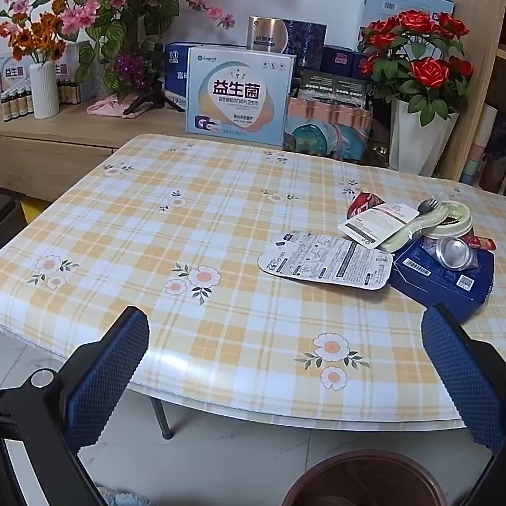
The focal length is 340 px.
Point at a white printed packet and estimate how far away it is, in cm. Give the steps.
Location: (323, 259)
Edges: (263, 250), (391, 269)
Size in pixels = sqrt((391 - 263)^2 + (269 - 250)^2) = 129 px
True size: about 17.3 cm
Distance = focal length * true size / size in pixels = 340 * 17.3 / 129 = 45.6 cm
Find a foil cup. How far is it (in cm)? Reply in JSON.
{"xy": [452, 252], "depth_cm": 41.5}
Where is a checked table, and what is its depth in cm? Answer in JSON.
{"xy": [153, 240], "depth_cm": 44.9}
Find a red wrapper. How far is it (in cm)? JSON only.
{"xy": [362, 202], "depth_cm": 51.9}
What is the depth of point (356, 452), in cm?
42.2
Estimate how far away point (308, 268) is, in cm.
42.9
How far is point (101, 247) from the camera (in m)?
0.417
